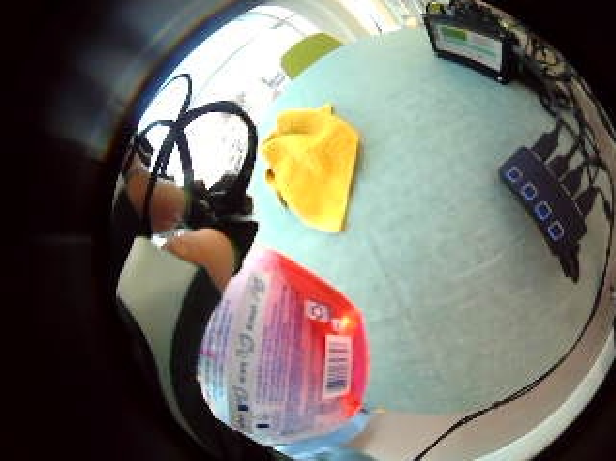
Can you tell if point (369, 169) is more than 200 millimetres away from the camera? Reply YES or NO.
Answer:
NO
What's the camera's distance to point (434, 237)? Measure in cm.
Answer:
10.4 centimetres
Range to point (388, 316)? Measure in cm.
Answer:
13.3 centimetres
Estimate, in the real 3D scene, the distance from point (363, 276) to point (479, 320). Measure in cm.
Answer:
12.8 centimetres
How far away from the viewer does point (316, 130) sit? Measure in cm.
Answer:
19.1 centimetres
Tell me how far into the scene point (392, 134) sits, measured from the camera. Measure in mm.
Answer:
142 millimetres
